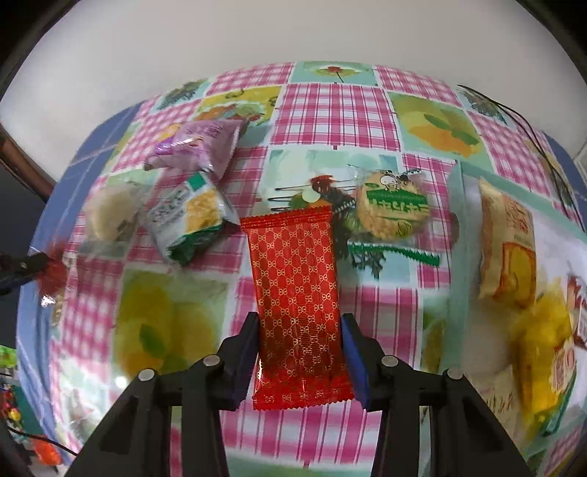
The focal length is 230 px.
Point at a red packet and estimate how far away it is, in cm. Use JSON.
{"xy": [302, 370], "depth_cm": 10.9}
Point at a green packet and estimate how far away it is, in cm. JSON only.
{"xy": [188, 219], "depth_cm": 14.4}
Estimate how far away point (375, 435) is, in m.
0.105
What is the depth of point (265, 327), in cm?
11.6
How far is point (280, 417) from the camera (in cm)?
11.6
